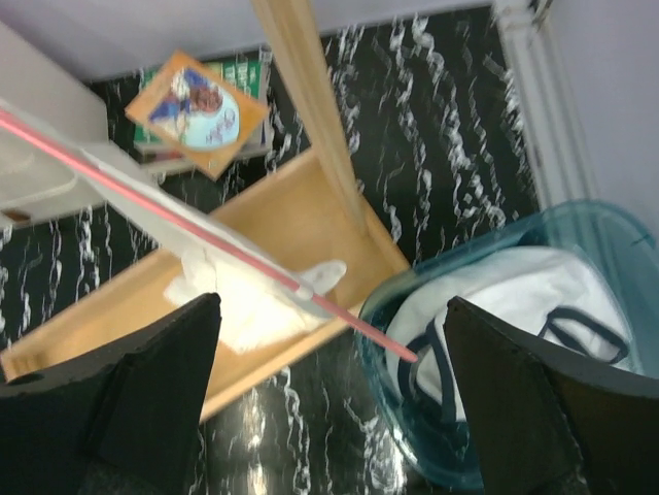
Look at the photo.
The white cloth at (518,284) is how far from the camera? In inches, please. Answer: around 18 inches
How far sideways must you move the gripper to be aligned with the white cloth at (518,284)? In inches, please. Answer: right 8 inches
